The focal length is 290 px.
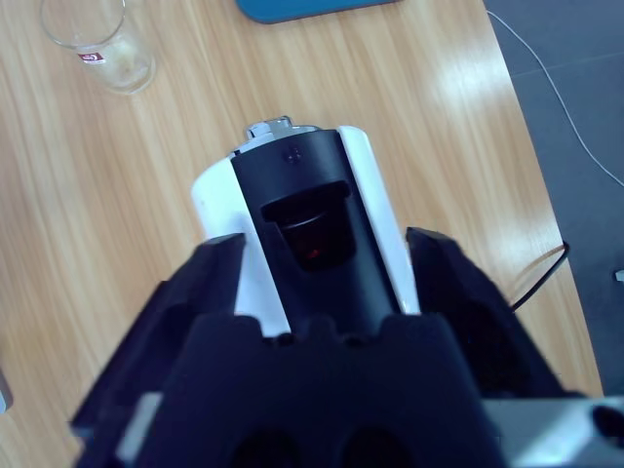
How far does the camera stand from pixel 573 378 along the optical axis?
0.405m

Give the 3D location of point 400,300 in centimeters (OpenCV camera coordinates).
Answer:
(4.0, 2.6, 14.3)

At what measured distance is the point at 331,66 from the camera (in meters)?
0.353

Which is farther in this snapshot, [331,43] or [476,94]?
[476,94]

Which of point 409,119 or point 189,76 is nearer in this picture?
point 189,76

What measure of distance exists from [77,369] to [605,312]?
1.967 m

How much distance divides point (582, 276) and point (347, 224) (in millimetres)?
1726

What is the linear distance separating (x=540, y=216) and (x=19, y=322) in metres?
0.640

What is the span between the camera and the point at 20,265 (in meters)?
0.292

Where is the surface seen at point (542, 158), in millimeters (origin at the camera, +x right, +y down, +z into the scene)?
(1026, -413, 1322)

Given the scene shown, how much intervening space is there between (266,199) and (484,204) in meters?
0.354

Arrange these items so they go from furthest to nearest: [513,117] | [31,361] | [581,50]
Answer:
[581,50] → [513,117] → [31,361]

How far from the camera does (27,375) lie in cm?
29.0

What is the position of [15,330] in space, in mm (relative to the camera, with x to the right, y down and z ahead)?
(-316, 85, 289)

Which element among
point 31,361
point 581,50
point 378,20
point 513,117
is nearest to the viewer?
point 31,361

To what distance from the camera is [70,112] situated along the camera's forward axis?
0.303 meters

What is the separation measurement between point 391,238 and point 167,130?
0.298 m

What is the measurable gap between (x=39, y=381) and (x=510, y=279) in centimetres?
56.7

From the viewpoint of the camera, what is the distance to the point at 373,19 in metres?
0.363

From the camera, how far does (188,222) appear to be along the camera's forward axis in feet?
1.056

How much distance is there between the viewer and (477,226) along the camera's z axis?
38.3cm

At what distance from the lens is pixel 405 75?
369 mm

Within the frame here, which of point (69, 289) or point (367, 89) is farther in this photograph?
point (367, 89)
